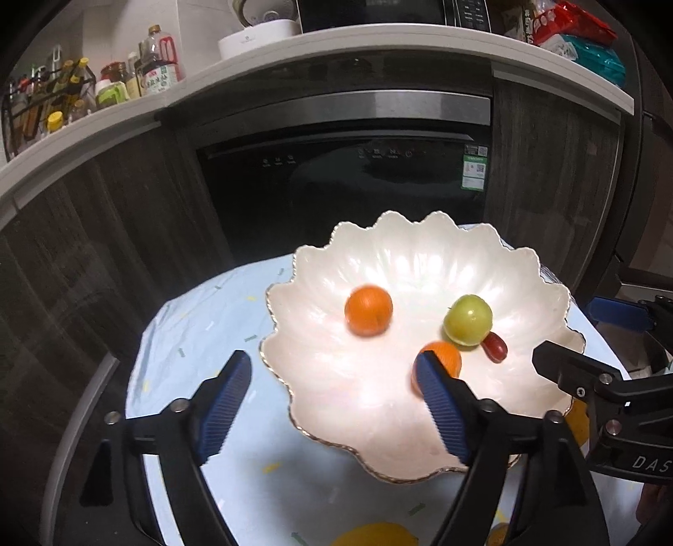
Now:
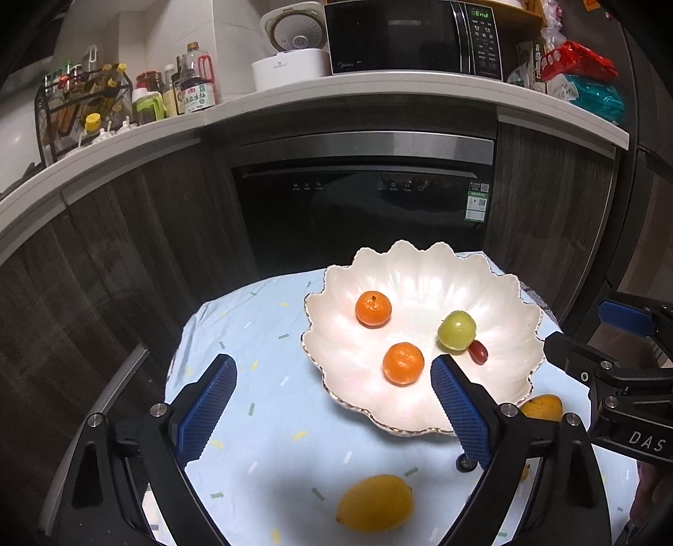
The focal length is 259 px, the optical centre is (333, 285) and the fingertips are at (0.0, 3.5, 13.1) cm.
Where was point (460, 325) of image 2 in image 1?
[473, 314]
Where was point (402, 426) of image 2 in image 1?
[403, 473]
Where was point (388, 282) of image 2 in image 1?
[376, 264]
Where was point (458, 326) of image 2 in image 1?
[470, 314]
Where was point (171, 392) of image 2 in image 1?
[129, 409]
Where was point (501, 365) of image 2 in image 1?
[524, 362]
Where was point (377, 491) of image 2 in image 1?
[372, 543]
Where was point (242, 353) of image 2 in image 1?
[203, 361]
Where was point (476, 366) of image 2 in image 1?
[493, 365]
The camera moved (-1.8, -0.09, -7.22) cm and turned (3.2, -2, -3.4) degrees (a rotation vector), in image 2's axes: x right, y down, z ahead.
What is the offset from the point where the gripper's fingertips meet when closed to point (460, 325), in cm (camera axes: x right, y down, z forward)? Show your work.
Same point in image 1: (473, 314)
Lens distortion: large, but it has little effect on this depth
With the camera's turn undone = (473, 314) rotated by (-3.2, 2, 3.4) degrees = (484, 338)
Disparity in x = 484 - 460 = 24 px
Pixels from centre = 484 - 333 = 151 px
Depth = (focal length * move right - pixels from centre * move ahead) / disparity = (259 * (-1.8) - 151 * (-7.22)) / 24 = (-466.2 - (-1090.22)) / 24 = 624.02 / 24 = 26.0 cm
Right of the camera ~ 14.0 cm
Down from the camera ~ 4.4 cm
Offset = (right, down, depth) - fingertips = (14.0, 4.4, 26.0) - (0.0, 3.5, 13.1) = (14.0, 0.9, 12.9) cm
Between the fingers? no
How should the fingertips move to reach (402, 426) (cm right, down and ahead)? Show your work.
Same point in image 1: (403, 473)
Lens distortion: too large to triangulate
Depth by eye ~ 18.9 cm
Right of the camera ~ 5.8 cm
Down from the camera ~ 11.9 cm
Offset = (right, down, depth) - fingertips = (5.8, 11.9, 18.9) - (0.0, 3.5, 13.1) = (5.8, 8.4, 5.8) cm
Between the fingers? no
